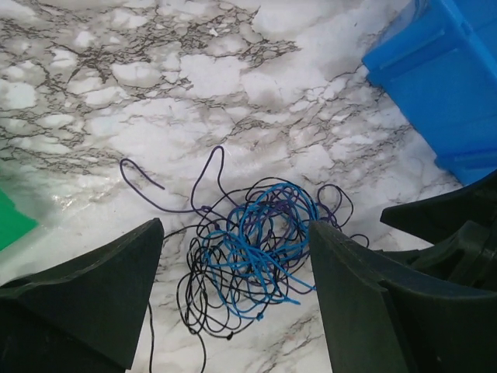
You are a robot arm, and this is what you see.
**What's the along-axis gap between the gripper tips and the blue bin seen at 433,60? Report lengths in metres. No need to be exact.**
0.18

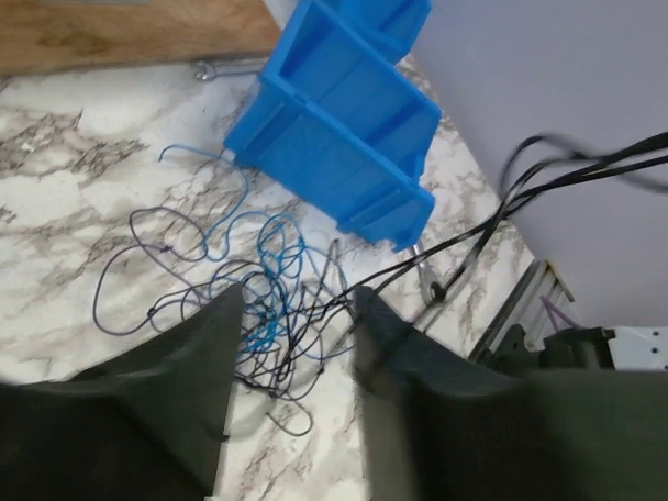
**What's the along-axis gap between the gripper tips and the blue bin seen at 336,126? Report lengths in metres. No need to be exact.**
0.23

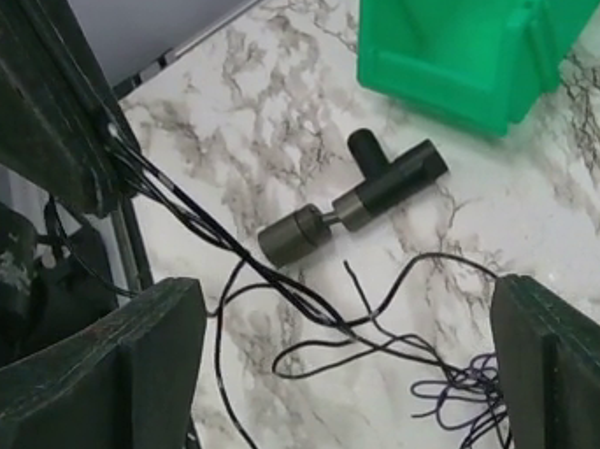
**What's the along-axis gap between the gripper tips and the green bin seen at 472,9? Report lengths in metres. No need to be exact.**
0.35

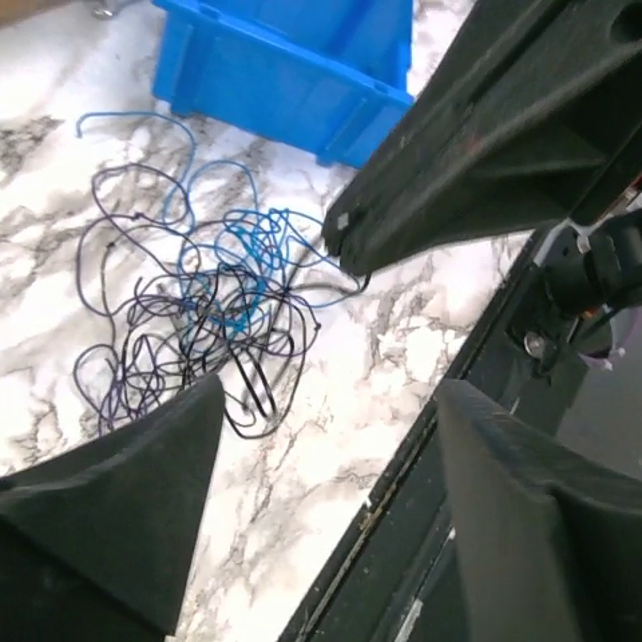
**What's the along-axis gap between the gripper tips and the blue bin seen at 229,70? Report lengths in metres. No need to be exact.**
0.33

